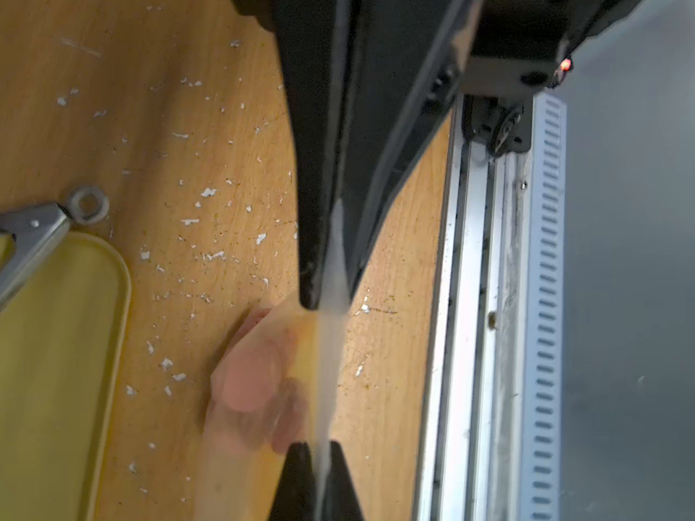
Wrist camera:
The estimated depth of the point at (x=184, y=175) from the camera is 257 mm.
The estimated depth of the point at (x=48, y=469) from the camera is 198 mm.
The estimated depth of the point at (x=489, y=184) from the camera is 375 mm.
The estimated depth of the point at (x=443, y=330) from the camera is 325 mm.
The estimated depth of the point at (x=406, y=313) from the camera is 315 mm.
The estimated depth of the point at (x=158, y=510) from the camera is 219 mm.
